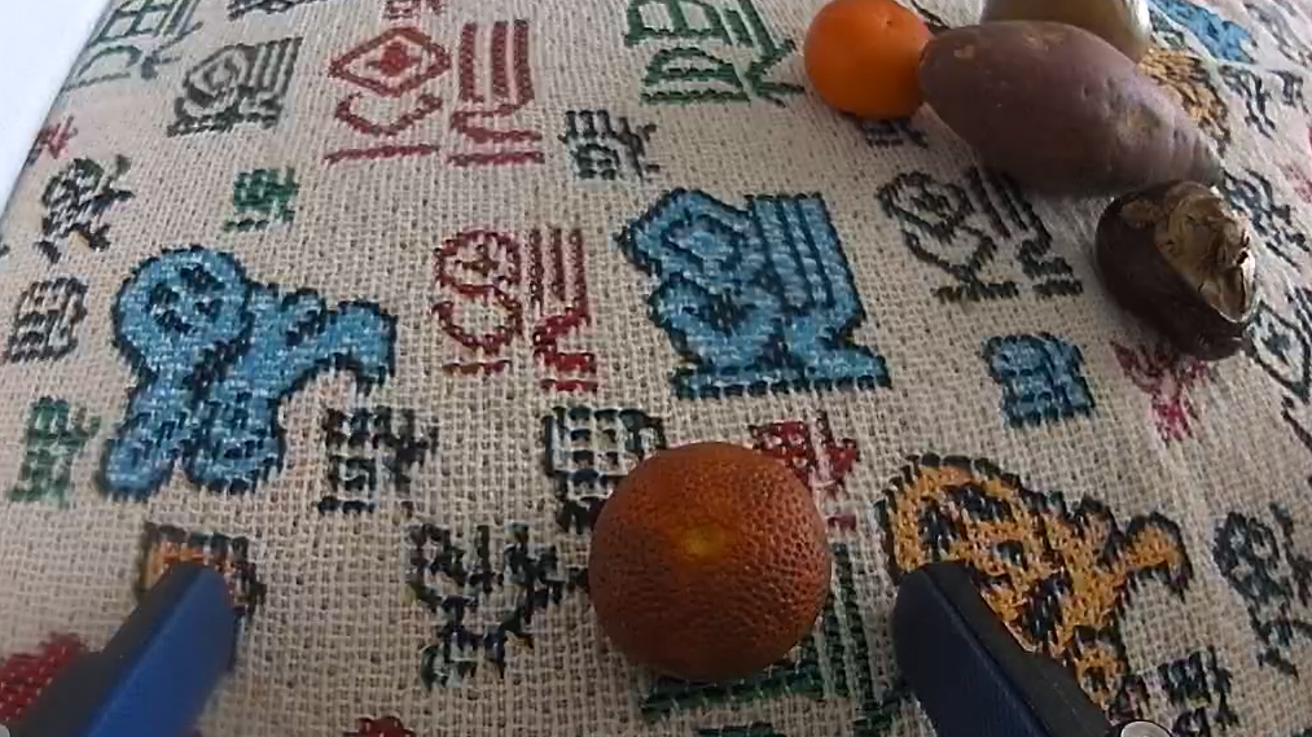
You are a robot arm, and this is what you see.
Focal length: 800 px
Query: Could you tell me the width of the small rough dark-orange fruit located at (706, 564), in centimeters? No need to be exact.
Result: 3 cm
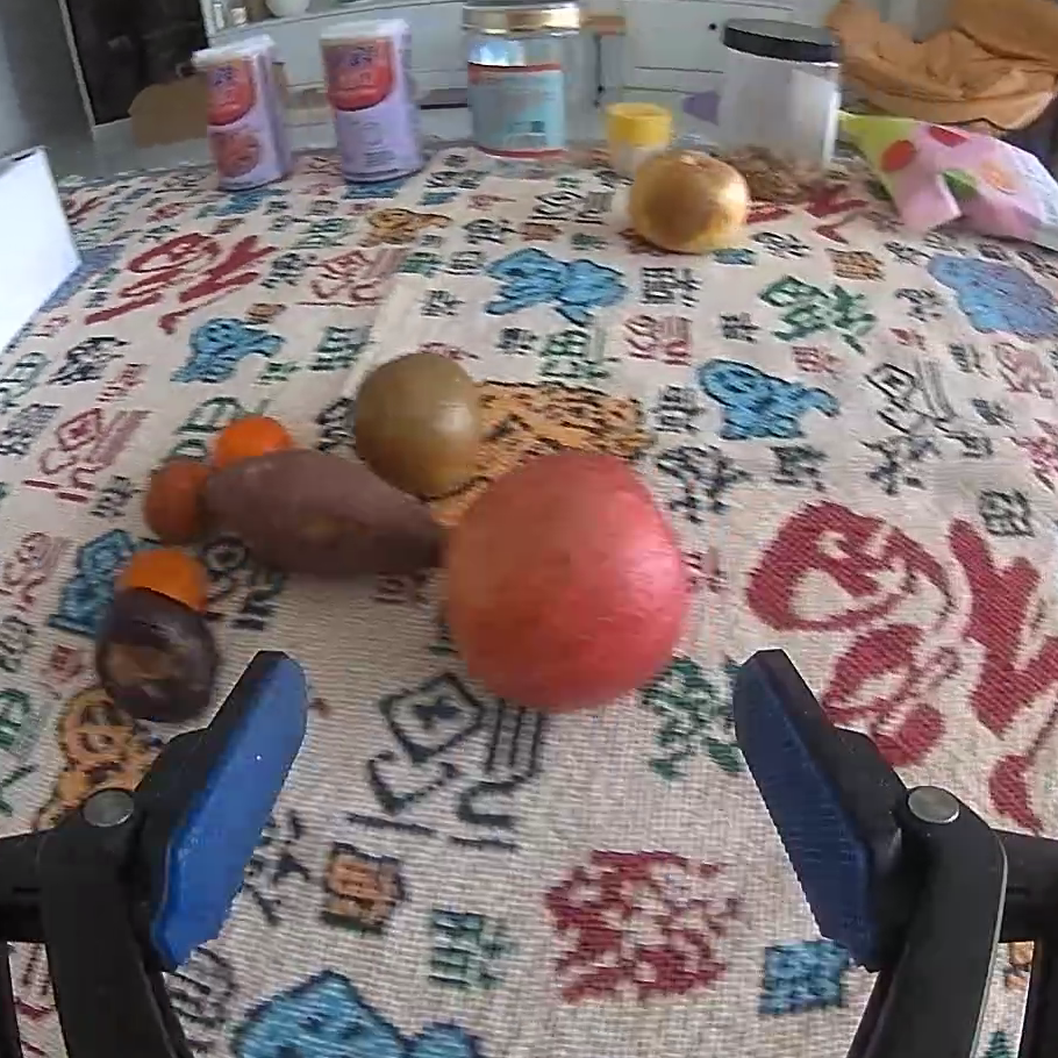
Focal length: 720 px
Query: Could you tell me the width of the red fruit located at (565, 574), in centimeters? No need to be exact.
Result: 6 cm
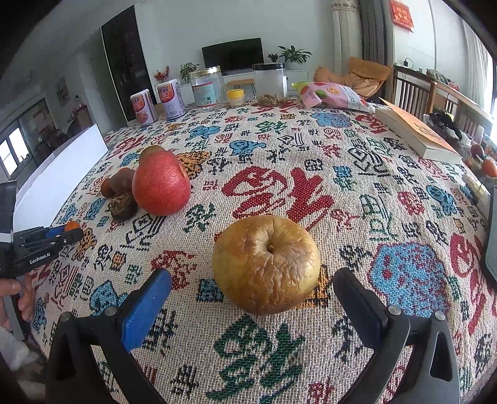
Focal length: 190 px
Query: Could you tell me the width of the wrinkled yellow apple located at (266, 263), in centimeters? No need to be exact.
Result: 6 cm
